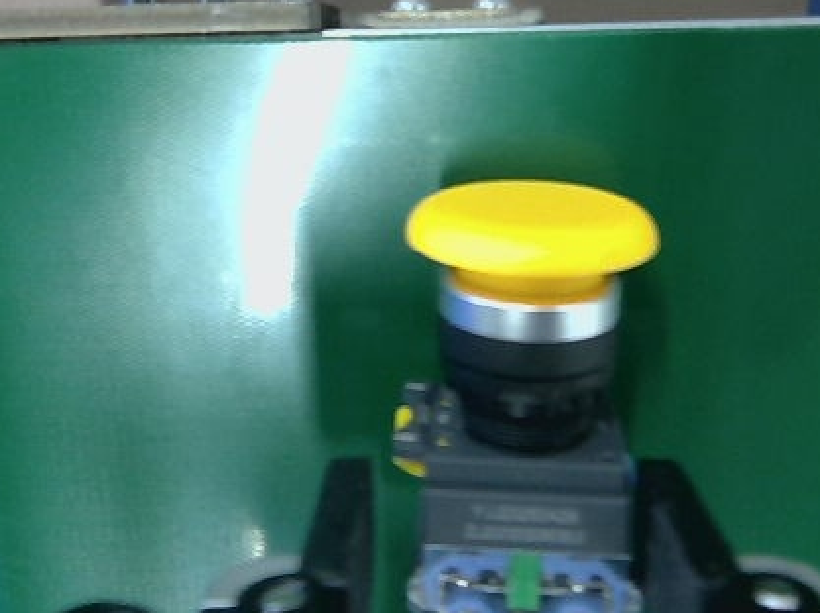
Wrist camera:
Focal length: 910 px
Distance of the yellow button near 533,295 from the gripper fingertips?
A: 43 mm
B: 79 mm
A: 43 mm
